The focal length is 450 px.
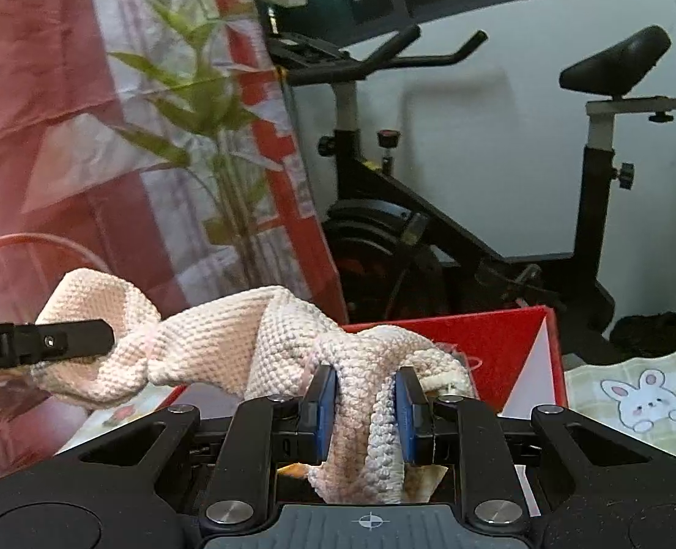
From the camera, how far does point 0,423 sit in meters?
0.522

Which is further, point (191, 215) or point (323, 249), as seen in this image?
point (323, 249)

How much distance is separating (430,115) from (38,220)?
1015 millimetres

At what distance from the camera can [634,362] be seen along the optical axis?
0.409 m

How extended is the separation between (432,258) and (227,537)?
1062mm

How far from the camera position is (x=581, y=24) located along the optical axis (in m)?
0.874

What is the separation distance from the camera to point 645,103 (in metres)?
0.654

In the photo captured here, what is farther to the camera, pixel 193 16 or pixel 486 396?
pixel 193 16

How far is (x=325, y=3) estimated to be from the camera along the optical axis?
140.2cm

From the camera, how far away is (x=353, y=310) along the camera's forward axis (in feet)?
4.078

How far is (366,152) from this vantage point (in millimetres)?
1128

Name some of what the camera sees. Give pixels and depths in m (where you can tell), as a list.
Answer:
- cardboard box [516, 351]: 0.345 m
- waffle-knit cloth [289, 333]

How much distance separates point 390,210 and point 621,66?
0.623 m

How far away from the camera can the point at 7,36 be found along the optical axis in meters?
0.505

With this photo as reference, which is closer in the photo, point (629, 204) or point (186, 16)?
point (186, 16)

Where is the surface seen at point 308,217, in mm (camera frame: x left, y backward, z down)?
(68, -1050, -131)

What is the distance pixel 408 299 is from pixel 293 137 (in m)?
0.489

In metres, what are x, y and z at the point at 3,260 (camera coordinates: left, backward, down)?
(0.496, -0.545, -0.020)
